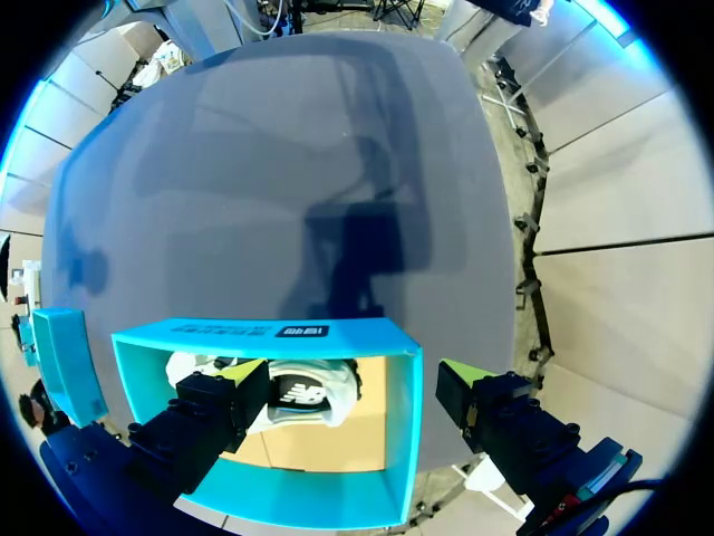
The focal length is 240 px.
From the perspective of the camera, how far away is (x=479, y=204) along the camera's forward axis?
34.2cm

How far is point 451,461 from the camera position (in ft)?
1.08

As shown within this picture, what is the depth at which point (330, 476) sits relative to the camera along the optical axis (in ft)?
1.01

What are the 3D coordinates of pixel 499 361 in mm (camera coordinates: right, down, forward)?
(254, 155, 340)

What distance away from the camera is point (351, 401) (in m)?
0.23

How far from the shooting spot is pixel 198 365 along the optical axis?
0.782 ft

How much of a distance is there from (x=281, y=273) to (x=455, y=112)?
427 mm

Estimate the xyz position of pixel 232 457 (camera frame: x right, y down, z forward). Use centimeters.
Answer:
(-23.6, 35.3, 30.4)

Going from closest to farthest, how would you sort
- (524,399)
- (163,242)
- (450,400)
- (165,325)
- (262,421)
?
1. (524,399)
2. (450,400)
3. (262,421)
4. (165,325)
5. (163,242)

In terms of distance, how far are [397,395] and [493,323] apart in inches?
8.29

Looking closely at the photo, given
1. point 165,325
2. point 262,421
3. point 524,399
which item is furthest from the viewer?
point 165,325

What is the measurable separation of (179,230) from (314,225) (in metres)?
0.24

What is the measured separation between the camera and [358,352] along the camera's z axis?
0.18 m

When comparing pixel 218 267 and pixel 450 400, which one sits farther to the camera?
pixel 218 267

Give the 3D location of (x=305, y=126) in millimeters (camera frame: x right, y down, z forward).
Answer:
(-82, -241, 328)

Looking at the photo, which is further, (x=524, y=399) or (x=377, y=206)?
(x=377, y=206)

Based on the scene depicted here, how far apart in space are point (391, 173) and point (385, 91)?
0.601 feet

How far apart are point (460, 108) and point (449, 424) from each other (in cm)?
59.0

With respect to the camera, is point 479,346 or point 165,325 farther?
point 479,346

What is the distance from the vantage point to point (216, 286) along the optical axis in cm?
31.7

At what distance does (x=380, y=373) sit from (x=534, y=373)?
5.066ft

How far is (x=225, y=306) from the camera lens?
317 millimetres

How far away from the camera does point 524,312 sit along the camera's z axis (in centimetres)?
115.7
